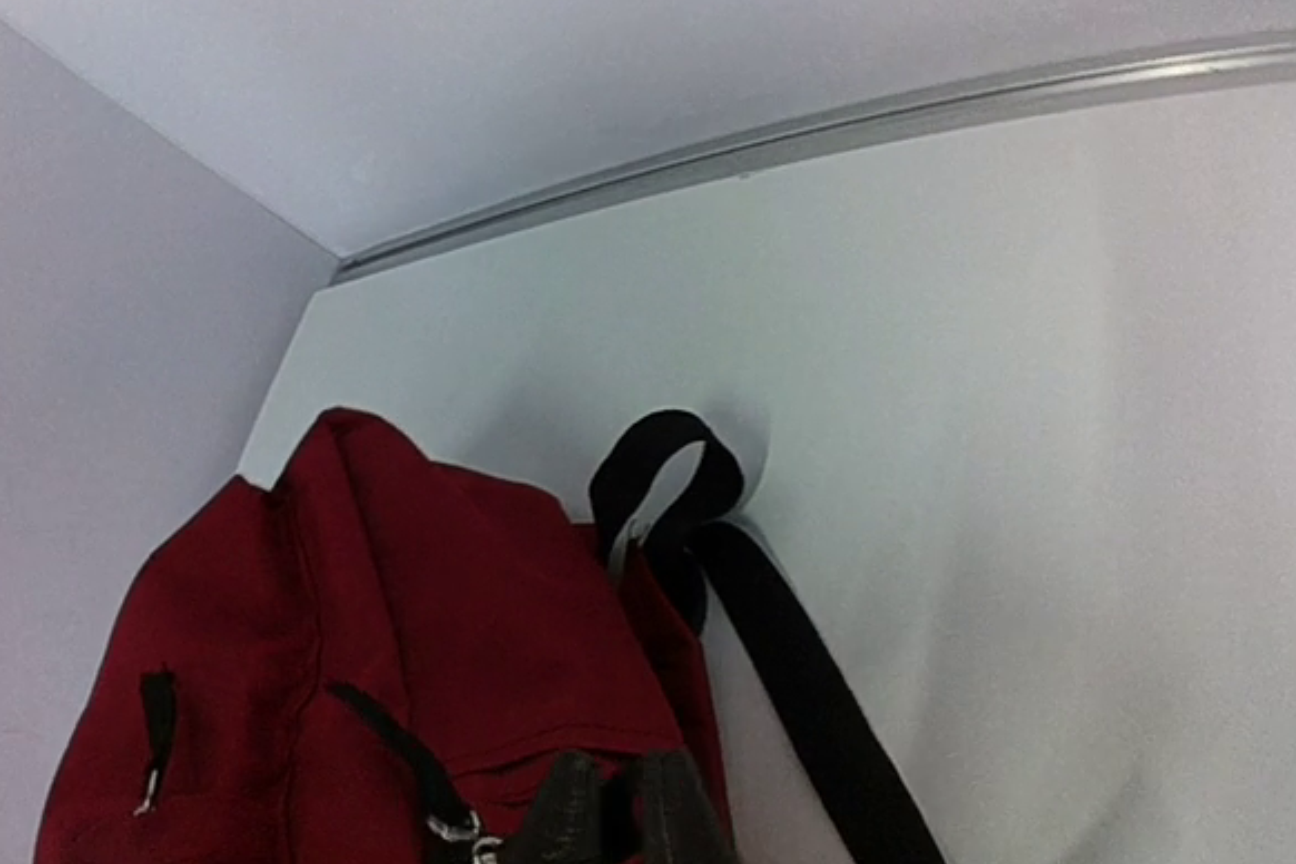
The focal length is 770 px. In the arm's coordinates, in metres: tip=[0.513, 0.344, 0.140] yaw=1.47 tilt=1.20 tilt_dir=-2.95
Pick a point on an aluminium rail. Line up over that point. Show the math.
Aluminium rail: at (871, 125)
Spot straight below the gripper: (929, 806)
Gap right in the picture ≈ 0.037 m (measured in the arm's xy plane; from this camera angle, the point appears left of the landing spot)
Gap up in the picture ≈ 0.284 m
Picture right, in the arm's axes = (cos(yaw), sin(yaw)) = (cos(1.47), sin(1.47)) = (0.101, 0.995)
Picture up, in the arm's axes = (-sin(yaw), cos(yaw)) = (-0.995, 0.101)
Move = gap right × picture right + gap up × picture up = 0.037 × (0.101, 0.995) + 0.284 × (-0.995, 0.101) = (-0.279, 0.065) m
New position = tip + move = (0.513, 0.344) + (-0.279, 0.065) = (0.234, 0.409) m
Length of the move = √((-0.279)² + 0.065²) = 0.286 m
Lined up already (within 0.02 m)? 0.286 ≥ 0.02, so no
